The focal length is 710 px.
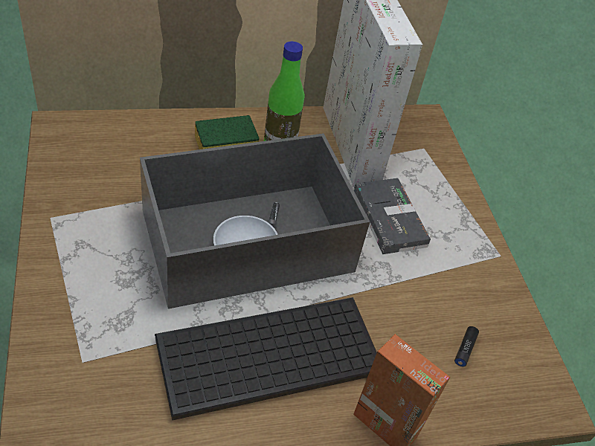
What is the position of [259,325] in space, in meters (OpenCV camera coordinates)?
(-0.054, 0.148, 1.025)

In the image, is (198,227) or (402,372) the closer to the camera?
(402,372)

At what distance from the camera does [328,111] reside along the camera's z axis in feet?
4.506

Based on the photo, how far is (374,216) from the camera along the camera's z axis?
3.911 feet

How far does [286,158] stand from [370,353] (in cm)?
35.5

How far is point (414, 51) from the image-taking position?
106.8 cm

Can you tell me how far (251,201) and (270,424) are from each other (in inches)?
15.92

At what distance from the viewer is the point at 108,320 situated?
1021 mm

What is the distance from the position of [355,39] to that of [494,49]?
1.829 metres

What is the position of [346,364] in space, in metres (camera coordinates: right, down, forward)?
(0.069, 0.199, 1.000)

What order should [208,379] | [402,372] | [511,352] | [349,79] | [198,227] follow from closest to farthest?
[402,372]
[208,379]
[511,352]
[198,227]
[349,79]

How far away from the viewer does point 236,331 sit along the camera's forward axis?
1014mm

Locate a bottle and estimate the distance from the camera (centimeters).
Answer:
(285, 97), 117.4 centimeters

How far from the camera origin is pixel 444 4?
4.697 ft

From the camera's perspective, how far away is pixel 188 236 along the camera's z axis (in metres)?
1.139

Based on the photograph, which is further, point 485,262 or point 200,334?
point 485,262

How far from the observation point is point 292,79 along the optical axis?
1160mm

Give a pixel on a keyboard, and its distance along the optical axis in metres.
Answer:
(263, 357), 0.991 metres

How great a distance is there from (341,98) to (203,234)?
36.6 centimetres
